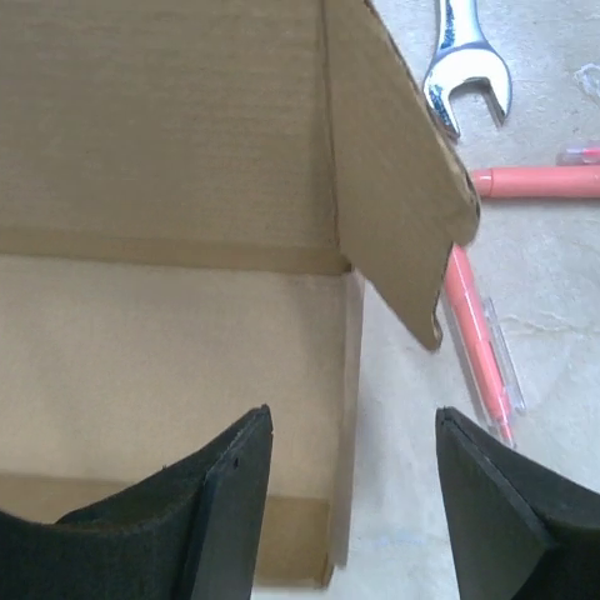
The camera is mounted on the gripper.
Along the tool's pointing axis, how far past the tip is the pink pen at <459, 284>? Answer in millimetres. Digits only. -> 62
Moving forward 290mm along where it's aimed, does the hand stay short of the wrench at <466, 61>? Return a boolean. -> false
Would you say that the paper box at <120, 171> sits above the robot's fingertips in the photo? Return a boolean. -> true
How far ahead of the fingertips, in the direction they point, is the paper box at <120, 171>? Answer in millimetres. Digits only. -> 38
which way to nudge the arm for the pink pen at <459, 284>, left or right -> right
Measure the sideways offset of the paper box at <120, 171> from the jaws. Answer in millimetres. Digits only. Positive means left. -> 60
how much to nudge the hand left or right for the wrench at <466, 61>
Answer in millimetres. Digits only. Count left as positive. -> -41
